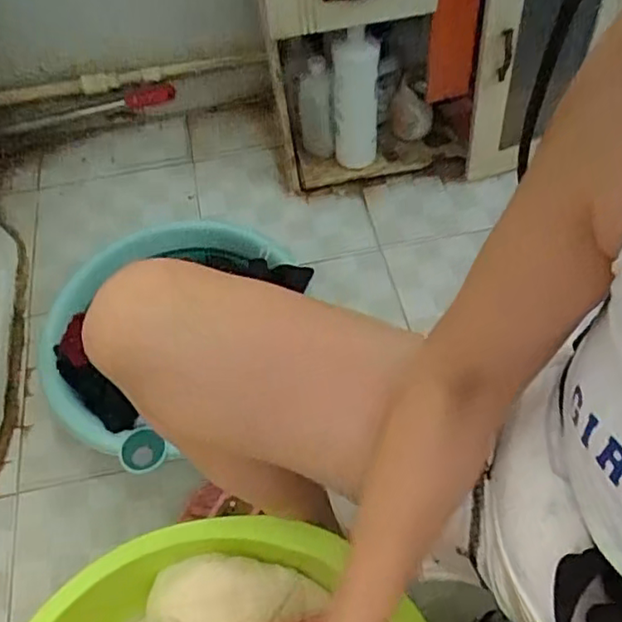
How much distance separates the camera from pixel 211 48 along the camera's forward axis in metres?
1.055

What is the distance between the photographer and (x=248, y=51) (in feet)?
3.736

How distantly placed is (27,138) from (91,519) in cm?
67.1

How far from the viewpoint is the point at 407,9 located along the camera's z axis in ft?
2.539

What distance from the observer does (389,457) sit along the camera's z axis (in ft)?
1.450

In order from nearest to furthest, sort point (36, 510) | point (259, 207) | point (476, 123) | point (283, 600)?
point (283, 600), point (36, 510), point (476, 123), point (259, 207)

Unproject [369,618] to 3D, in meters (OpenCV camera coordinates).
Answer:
(0.042, 0.219, 0.440)

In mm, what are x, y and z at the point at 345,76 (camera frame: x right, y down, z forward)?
(50, -343, 903)

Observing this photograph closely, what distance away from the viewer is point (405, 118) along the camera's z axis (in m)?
1.038

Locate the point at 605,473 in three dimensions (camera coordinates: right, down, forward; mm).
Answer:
(147, 81, 307)

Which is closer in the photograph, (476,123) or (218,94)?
(476,123)

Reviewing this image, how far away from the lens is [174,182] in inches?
43.66

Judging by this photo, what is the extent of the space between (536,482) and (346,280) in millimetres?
627

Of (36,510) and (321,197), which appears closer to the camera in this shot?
(36,510)

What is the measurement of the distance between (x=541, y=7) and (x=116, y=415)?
740 millimetres

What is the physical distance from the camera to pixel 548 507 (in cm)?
39.7

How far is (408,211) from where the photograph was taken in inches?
40.74

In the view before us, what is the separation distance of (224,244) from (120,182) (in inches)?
10.85

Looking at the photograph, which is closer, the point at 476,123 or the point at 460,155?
the point at 476,123

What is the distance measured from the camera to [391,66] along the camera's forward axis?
0.961 metres

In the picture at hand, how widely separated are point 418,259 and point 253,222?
36.5cm

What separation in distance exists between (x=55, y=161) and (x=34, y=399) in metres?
0.464

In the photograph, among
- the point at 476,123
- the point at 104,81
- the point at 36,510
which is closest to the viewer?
the point at 36,510
